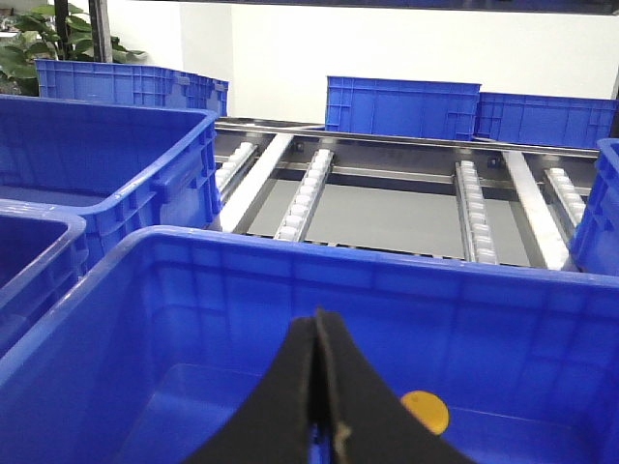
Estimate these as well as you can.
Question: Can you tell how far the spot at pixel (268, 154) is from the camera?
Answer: 97.8 cm

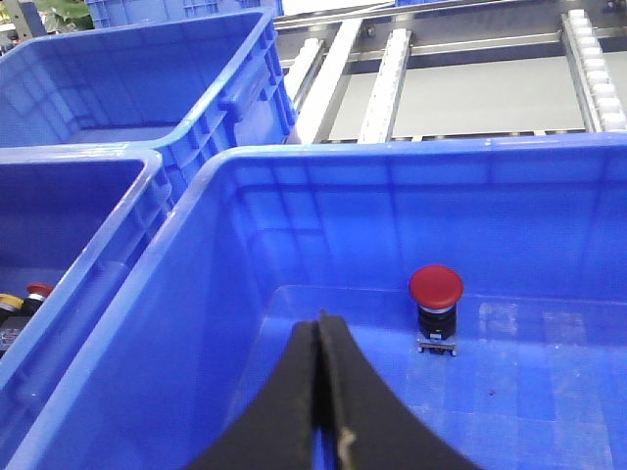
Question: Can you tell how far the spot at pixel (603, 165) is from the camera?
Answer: 31.4 cm

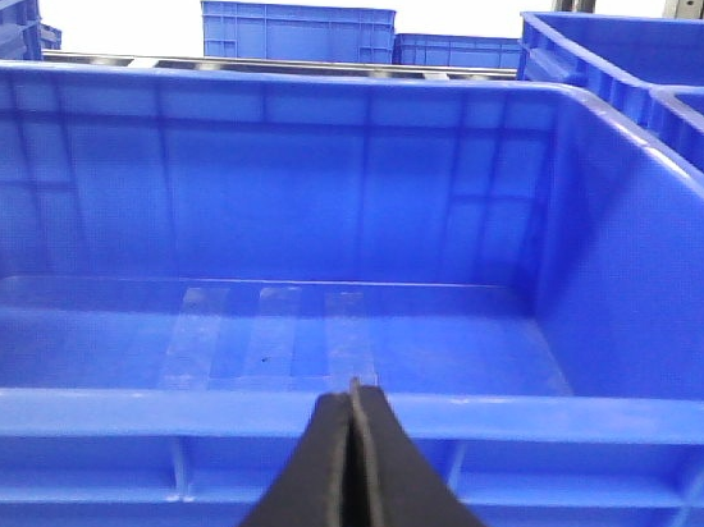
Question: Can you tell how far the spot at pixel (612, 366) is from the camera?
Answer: 35.3 cm

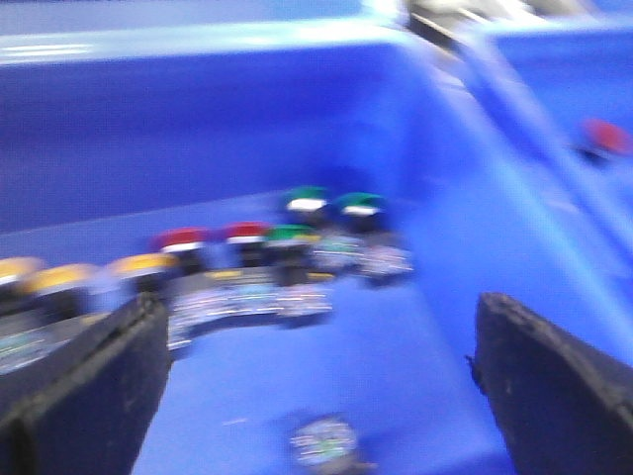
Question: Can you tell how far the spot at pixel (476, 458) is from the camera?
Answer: 35.0 cm

